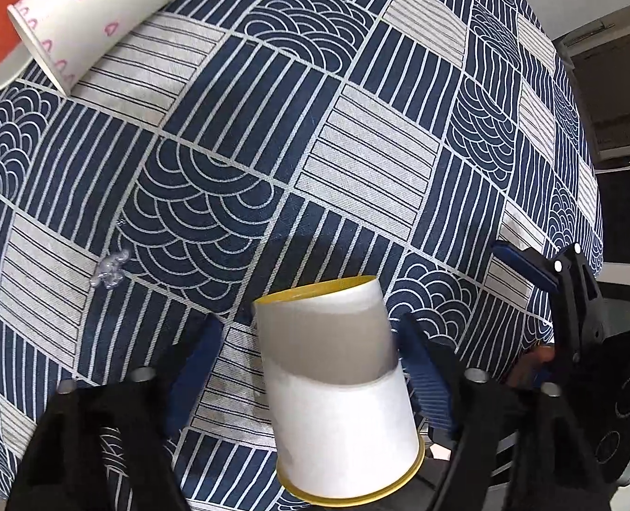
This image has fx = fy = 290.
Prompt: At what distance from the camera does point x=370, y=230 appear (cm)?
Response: 15.7 centimetres

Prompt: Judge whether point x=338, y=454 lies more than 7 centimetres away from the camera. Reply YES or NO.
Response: YES

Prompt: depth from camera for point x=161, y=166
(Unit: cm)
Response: 12.4 centimetres

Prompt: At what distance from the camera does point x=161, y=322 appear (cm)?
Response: 12.9 centimetres

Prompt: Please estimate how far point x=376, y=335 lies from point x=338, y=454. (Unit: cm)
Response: 4.9 centimetres

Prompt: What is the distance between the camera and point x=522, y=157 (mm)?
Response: 194 millimetres

